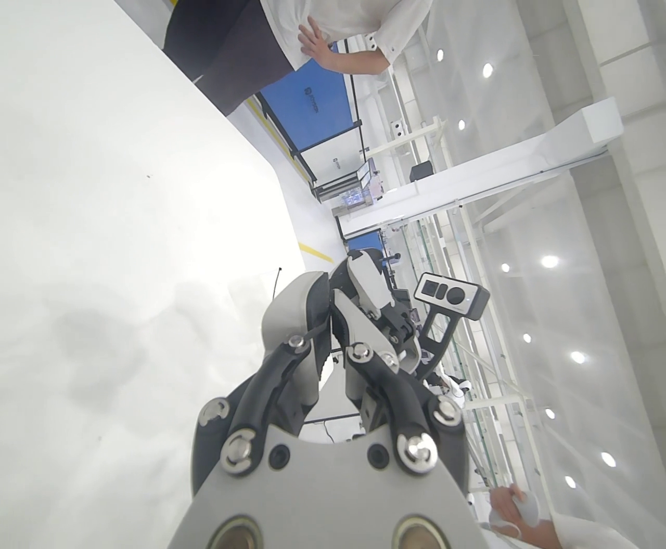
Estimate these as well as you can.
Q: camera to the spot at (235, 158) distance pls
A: Approximately 46.9 cm.
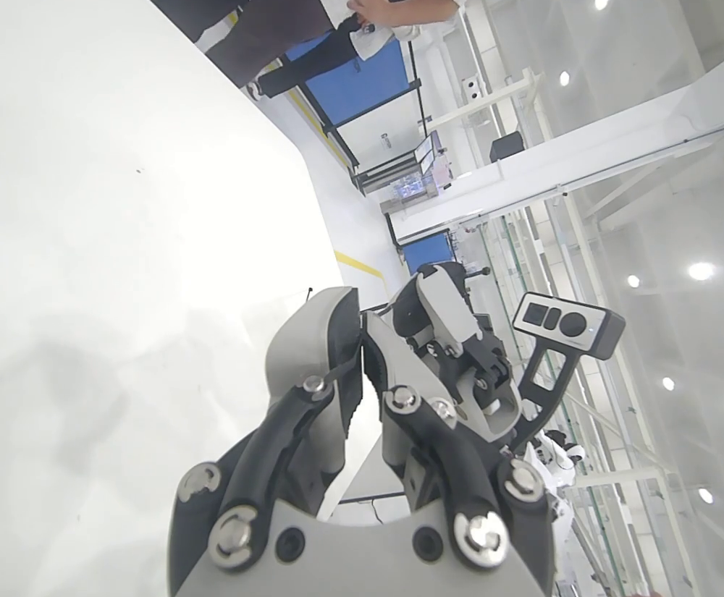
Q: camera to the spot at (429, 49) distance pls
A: Approximately 396.1 cm.
